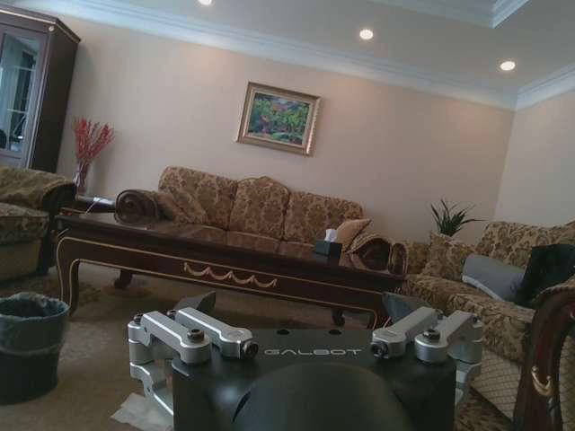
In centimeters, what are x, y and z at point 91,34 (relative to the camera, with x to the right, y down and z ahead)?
(-199.7, -191.1, 361.7)

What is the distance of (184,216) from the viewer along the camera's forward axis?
2932 millimetres

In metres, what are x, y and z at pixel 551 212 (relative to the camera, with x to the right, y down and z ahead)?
(2.446, -0.052, 3.178)

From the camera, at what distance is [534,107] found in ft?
11.986

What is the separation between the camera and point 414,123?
3846 millimetres

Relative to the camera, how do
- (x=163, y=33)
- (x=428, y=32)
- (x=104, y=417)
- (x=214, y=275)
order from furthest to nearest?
(x=163, y=33) > (x=428, y=32) > (x=214, y=275) > (x=104, y=417)

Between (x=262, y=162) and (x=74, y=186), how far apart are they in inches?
75.02

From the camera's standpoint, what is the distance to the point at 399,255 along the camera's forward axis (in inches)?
110.39

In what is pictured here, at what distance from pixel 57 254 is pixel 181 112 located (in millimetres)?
2408

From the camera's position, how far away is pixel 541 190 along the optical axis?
131.80 inches

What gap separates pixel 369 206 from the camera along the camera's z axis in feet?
12.562

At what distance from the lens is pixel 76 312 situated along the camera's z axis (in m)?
1.816

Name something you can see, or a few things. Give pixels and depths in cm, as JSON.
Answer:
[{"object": "table", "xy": [216, 256], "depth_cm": 169.1}]

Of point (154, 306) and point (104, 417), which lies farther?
point (154, 306)

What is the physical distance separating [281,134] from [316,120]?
404 millimetres

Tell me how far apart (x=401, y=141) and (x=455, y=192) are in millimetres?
832

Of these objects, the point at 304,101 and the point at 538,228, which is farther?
the point at 304,101

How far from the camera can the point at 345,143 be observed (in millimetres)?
3805
